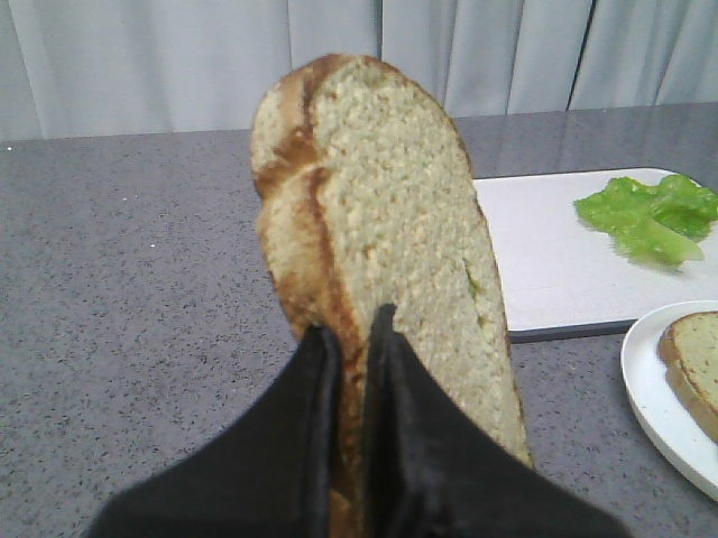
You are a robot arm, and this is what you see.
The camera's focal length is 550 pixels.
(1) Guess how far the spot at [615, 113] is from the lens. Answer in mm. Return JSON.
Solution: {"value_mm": 785}
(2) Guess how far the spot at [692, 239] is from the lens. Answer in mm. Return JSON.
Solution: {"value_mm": 495}
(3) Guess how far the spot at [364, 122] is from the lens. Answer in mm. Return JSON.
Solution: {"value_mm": 141}
